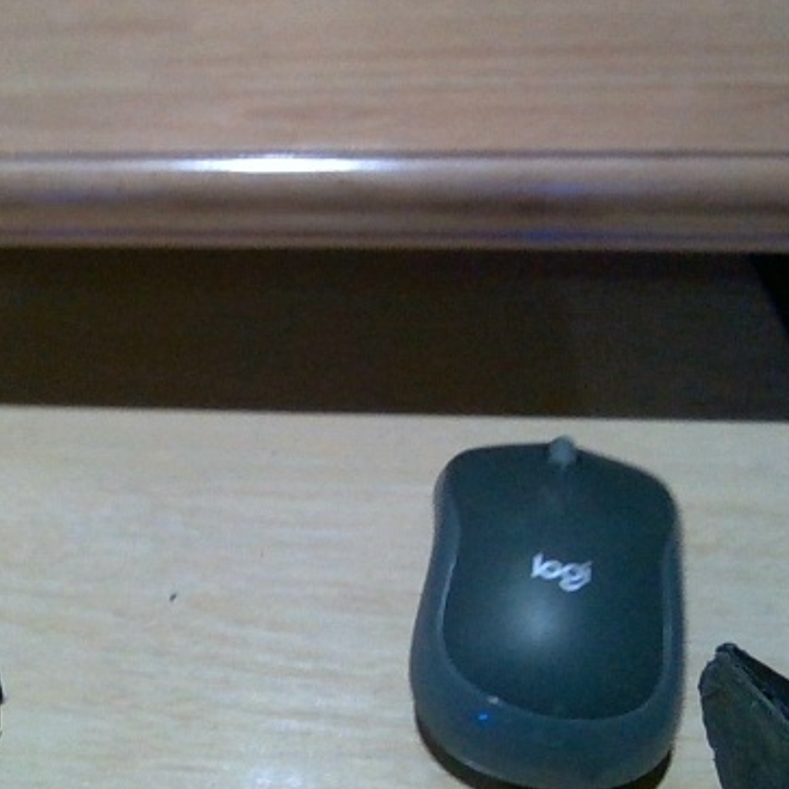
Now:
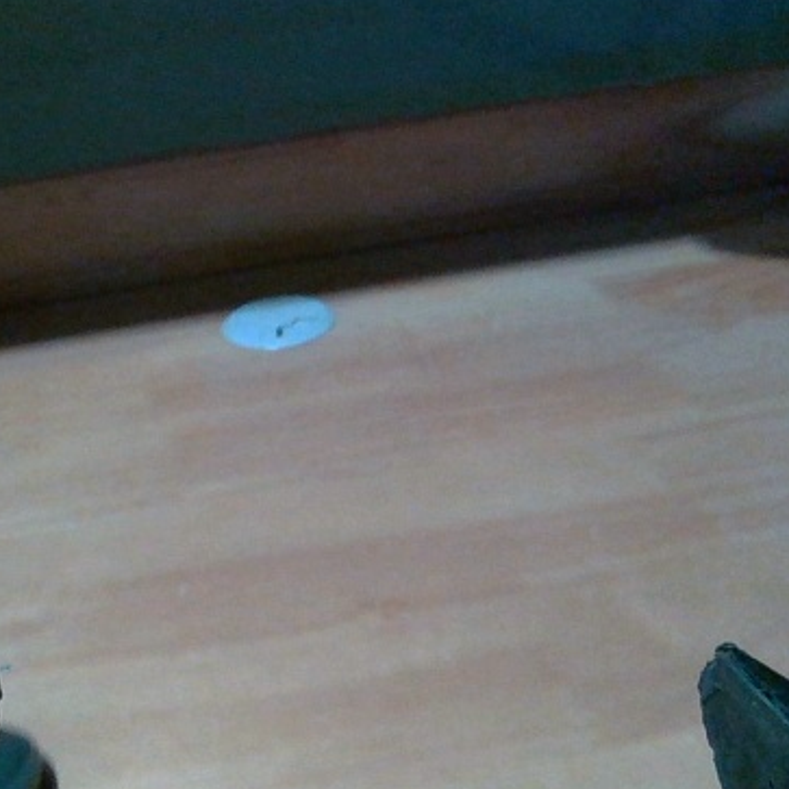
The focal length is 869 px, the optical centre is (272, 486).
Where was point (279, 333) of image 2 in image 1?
out of view
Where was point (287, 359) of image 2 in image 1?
out of view
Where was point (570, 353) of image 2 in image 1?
out of view
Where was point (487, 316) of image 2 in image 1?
out of view
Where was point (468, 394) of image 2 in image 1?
out of view
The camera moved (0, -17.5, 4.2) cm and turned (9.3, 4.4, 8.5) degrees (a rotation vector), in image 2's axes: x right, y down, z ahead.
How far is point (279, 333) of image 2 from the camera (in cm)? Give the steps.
Match in image 1: out of view, so can't triangulate
Depth by eye: about 53.2 cm
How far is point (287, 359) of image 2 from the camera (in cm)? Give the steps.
Match in image 1: out of view, so can't triangulate
Depth by eye: about 50.1 cm
